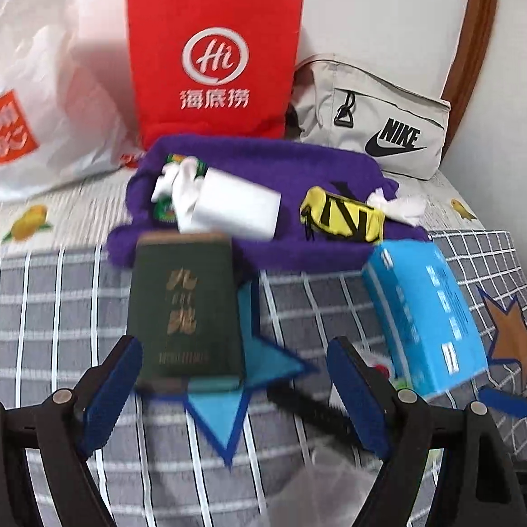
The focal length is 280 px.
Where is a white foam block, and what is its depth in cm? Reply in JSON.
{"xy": [232, 205], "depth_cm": 26.0}
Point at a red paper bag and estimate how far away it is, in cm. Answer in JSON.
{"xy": [212, 45], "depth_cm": 27.3}
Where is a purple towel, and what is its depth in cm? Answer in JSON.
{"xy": [285, 166], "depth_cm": 39.1}
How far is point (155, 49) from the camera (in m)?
0.267
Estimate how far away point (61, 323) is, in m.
0.223
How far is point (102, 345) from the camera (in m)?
0.218
